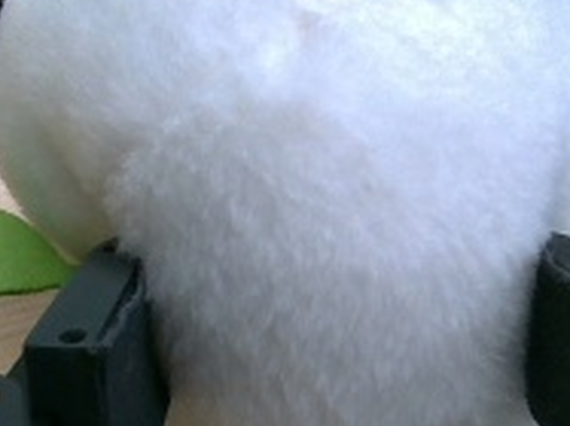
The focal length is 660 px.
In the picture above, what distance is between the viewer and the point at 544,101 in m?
0.086

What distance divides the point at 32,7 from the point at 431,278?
6.1 cm

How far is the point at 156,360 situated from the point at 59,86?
0.037 m

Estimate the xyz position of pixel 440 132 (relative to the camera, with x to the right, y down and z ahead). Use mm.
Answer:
(18, -9, 78)

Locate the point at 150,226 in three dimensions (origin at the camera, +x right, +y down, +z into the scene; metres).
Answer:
(-0.016, 0.002, 0.081)

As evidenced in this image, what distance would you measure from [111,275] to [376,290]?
1.26 inches

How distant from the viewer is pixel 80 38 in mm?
84

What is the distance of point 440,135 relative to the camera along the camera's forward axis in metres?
0.078

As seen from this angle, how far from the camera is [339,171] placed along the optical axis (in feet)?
0.244

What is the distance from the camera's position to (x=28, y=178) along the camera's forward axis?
3.87 inches

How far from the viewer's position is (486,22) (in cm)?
9.2

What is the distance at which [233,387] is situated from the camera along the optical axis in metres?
0.079

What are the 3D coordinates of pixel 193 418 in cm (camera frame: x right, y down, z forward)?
(-1.2, 2.7, 8.4)

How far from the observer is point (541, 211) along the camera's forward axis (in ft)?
0.275

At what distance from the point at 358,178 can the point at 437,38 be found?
0.022 m

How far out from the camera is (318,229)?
0.074 metres
